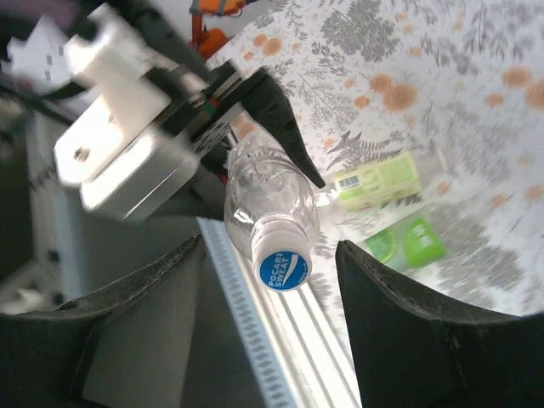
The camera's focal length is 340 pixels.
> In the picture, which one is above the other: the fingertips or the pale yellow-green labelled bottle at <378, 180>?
the pale yellow-green labelled bottle at <378, 180>
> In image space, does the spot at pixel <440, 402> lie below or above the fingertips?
below
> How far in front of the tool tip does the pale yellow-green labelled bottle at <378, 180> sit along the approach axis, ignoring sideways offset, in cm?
20.5 cm
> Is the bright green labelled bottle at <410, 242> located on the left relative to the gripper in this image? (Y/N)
N
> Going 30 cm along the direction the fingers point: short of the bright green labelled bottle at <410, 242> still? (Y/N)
N
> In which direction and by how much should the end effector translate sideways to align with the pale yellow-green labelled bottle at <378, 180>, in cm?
right by 13.0 cm
